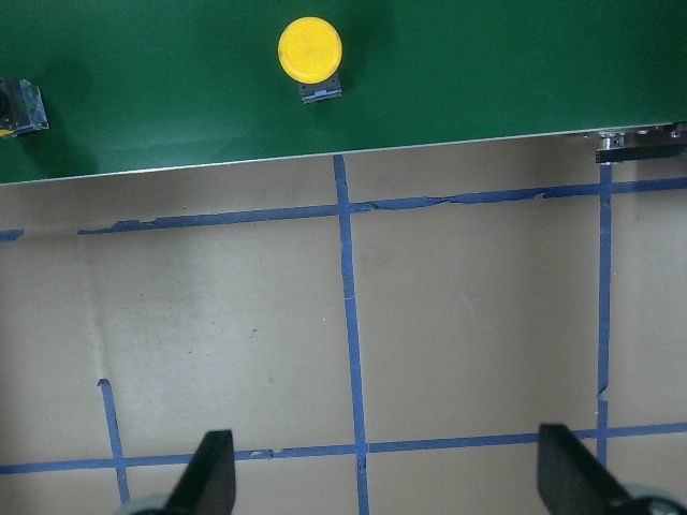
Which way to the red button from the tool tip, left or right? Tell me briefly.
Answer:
Should be left.
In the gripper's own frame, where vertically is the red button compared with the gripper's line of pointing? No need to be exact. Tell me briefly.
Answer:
14 cm up.
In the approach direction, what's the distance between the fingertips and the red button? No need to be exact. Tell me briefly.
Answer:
Looks like 22 cm.
